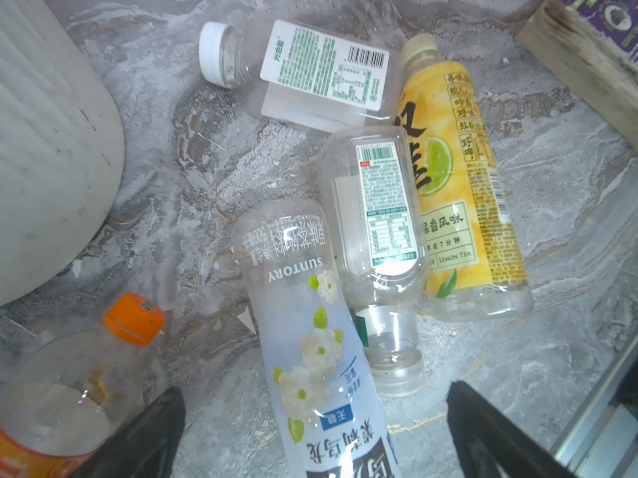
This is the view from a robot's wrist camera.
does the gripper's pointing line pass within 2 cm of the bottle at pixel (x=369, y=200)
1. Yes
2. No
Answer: 2
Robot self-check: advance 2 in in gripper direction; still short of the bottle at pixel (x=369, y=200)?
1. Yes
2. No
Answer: 1
